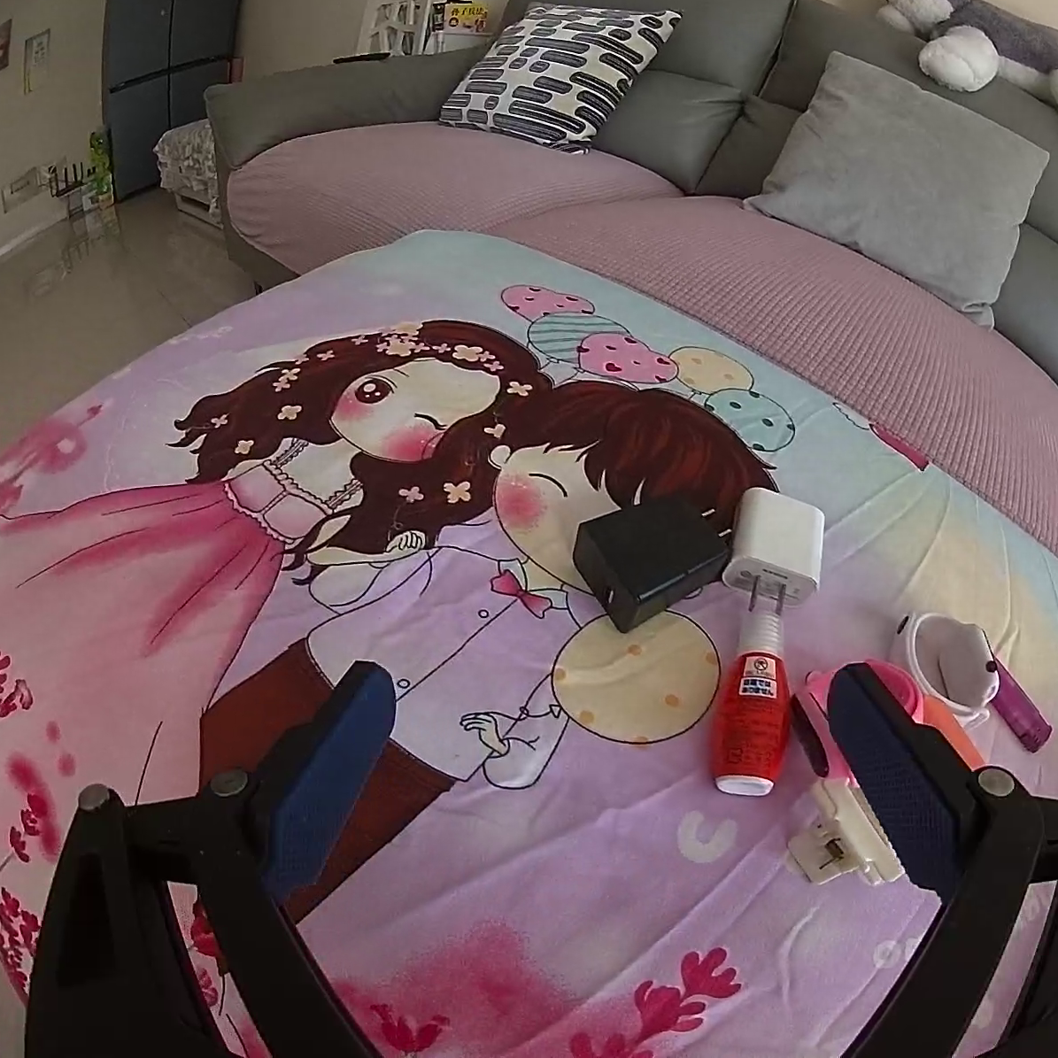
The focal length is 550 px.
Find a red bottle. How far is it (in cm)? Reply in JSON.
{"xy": [754, 704], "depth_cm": 18.5}
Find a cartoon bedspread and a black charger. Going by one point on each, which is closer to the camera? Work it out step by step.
Cartoon bedspread: at (366, 464), depth ≈ 24.3 cm
Black charger: at (646, 556), depth ≈ 21.1 cm
Comparison: 21.1 < 24.3
Closer: black charger
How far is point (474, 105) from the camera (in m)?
0.827
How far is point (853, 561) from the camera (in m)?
0.259
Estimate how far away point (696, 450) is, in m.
0.287
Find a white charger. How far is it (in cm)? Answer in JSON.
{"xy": [779, 532], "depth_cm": 23.3}
